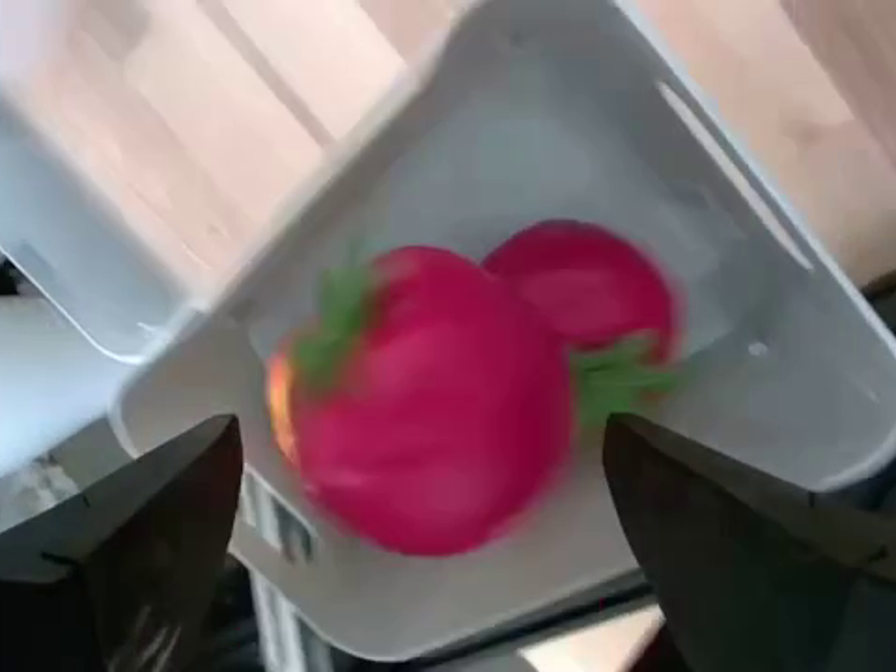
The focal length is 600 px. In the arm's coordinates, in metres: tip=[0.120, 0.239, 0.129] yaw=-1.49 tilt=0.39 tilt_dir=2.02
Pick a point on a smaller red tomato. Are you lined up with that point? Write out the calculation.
Smaller red tomato: pixel (583, 290)
Going straight down, the gripper lands at: (517, 259)
Offset right in the picture ≈ 0.022 m
Offset up in the picture ≈ -0.005 m
Picture right, in the arm's axes = (cos(yaw), sin(yaw)) = (cos(-1.49), sin(-1.49)) = (0.081, -0.997)
Picture up, in the arm's axes = (-sin(yaw), cos(yaw)) = (0.997, 0.081)
Move = offset right × picture right + offset up × picture up = 0.022 × (0.081, -0.997) + (-0.005) × (0.997, 0.081) = (-0.003, -0.022) m
Target = tip + move = (0.120, 0.239) + (-0.003, -0.022) = (0.117, 0.217) m
Distance to move = √((-0.003)² + (-0.022)²) = 0.022 m
Lined up (within 0.02 m)? 0.022 ≥ 0.02, so no
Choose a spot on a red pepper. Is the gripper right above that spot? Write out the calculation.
Red pepper: pixel (415, 404)
Going straight down, the gripper lands at: (517, 259)
Offset right in the picture ≈ -0.011 m
Offset up in the picture ≈ -0.015 m
Picture right, in the arm's axes = (cos(yaw), sin(yaw)) = (cos(-1.49), sin(-1.49)) = (0.081, -0.997)
Picture up, in the arm's axes = (-sin(yaw), cos(yaw)) = (0.997, 0.081)
Move = offset right × picture right + offset up × picture up = -0.011 × (0.081, -0.997) + (-0.015) × (0.997, 0.081) = (-0.016, 0.010) m
Target = tip + move = (0.120, 0.239) + (-0.016, 0.010) = (0.104, 0.249) m
Distance to move = √((-0.016)² + 0.010²) = 0.019 m
Lined up (within 0.02 m)? 0.019 < 0.02, so yes
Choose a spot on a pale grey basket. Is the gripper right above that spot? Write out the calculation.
Pale grey basket: pixel (809, 320)
Going straight down, the gripper lands at: (517, 259)
Offset right in the picture ≈ 0.085 m
Offset up in the picture ≈ -0.007 m
Picture right, in the arm's axes = (cos(yaw), sin(yaw)) = (cos(-1.49), sin(-1.49)) = (0.081, -0.997)
Picture up, in the arm's axes = (-sin(yaw), cos(yaw)) = (0.997, 0.081)
Move = offset right × picture right + offset up × picture up = 0.085 × (0.081, -0.997) + (-0.007) × (0.997, 0.081) = (0.000, -0.085) m
Target = tip + move = (0.120, 0.239) + (0.000, -0.085) = (0.120, 0.154) m
Distance to move = √(0.000² + (-0.085)²) = 0.085 m
Lined up (within 0.02 m)? 0.085 ≥ 0.02, so no
